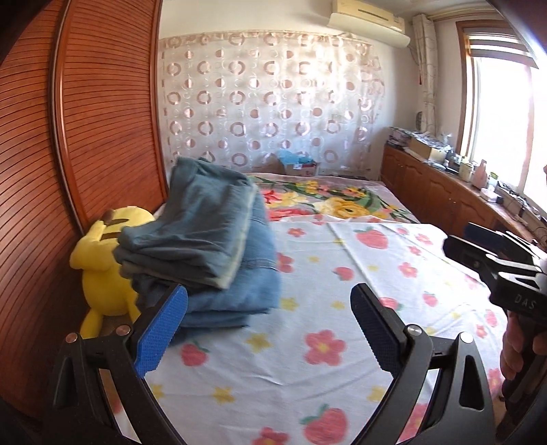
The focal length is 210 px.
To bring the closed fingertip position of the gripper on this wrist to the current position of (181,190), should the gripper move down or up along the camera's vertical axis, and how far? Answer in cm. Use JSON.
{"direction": "up", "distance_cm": 9.7}

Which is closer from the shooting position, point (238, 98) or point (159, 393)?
point (159, 393)

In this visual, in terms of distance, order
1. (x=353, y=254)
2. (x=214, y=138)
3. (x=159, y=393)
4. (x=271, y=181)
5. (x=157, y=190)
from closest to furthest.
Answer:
(x=159, y=393) < (x=353, y=254) < (x=157, y=190) < (x=271, y=181) < (x=214, y=138)

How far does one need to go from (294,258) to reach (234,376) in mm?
212

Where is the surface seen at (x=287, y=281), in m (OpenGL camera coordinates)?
(0.027, -0.075, -0.303)

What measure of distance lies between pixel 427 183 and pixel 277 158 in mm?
1405

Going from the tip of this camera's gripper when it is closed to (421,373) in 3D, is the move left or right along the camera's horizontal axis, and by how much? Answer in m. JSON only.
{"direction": "right", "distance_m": 0.048}

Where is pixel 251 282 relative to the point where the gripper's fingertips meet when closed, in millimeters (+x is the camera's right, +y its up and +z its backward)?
(-17, -18, -76)

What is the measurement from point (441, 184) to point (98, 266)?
6.378ft

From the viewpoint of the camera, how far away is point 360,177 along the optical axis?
2010 mm

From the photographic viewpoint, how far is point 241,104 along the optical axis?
1.683m

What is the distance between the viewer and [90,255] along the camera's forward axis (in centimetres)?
35.9

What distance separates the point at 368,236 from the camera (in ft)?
1.327

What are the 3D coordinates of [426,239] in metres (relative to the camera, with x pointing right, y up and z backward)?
(0.375, -0.020, -0.396)

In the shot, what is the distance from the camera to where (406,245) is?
0.379 metres

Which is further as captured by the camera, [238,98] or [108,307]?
[238,98]

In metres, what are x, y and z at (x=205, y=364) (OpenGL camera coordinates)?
(-0.069, -0.147, -0.191)

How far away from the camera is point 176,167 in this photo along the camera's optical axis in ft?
1.009

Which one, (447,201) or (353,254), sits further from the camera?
(447,201)

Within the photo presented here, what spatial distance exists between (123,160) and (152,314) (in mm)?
909

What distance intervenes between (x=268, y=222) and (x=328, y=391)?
0.227m

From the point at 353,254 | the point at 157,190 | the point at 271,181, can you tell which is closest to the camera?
the point at 353,254

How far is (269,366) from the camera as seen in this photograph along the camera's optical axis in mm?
193

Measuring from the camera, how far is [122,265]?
0.675 ft

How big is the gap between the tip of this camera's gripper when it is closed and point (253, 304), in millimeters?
82

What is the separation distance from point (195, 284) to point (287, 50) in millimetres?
2099

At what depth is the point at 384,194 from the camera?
4.125 ft
